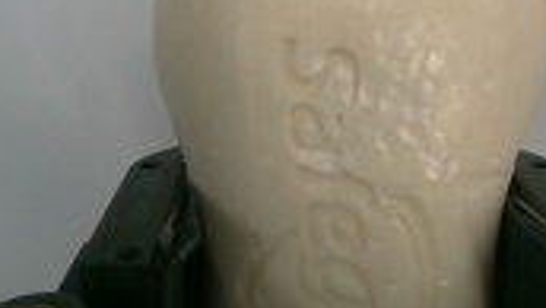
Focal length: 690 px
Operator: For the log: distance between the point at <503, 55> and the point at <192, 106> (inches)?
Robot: 1.3 in
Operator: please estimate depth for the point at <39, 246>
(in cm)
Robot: 14.4 cm
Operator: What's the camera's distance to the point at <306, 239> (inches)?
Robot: 2.7 in
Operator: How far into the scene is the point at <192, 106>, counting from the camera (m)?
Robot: 0.073 m
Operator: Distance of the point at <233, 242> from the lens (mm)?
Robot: 73 mm
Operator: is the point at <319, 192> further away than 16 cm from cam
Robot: nope
